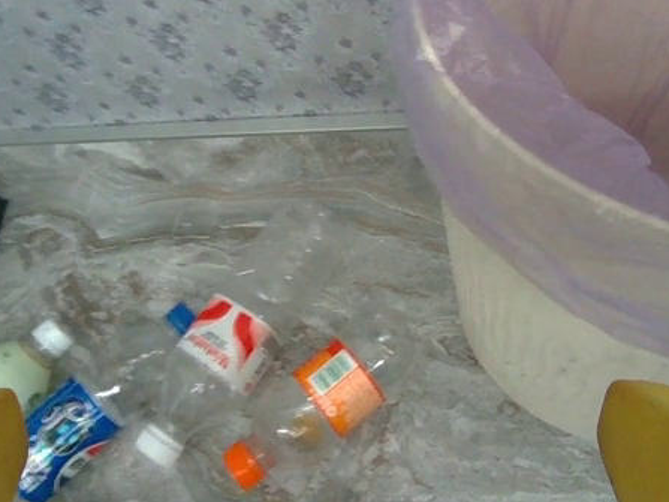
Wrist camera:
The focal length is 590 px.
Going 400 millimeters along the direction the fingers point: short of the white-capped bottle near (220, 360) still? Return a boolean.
False
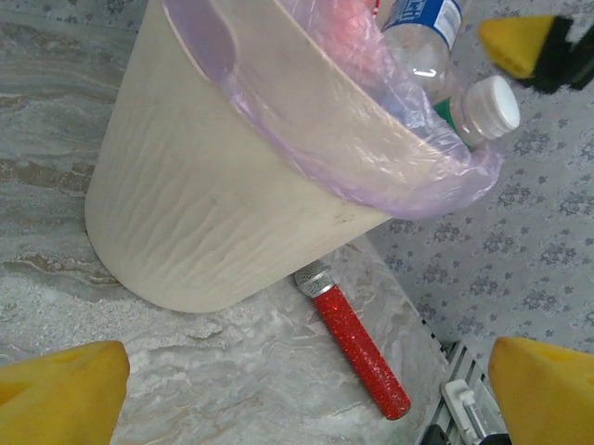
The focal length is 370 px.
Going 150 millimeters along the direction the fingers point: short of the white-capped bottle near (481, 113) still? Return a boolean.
True
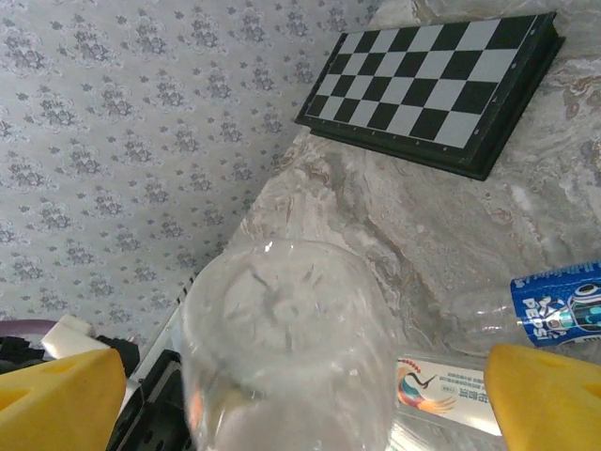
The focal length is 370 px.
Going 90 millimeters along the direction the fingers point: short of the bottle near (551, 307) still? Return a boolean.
True
